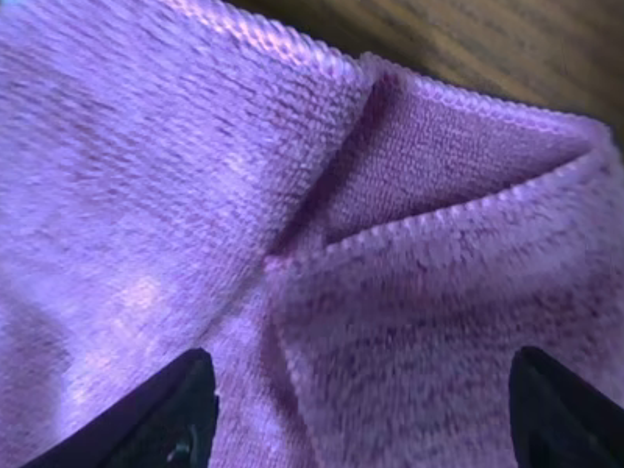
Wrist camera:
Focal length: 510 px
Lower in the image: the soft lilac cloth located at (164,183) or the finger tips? the finger tips
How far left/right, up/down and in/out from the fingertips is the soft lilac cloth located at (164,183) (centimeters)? 3.8 left; 3.3 up; 2.0 forward
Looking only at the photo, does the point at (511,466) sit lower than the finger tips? yes
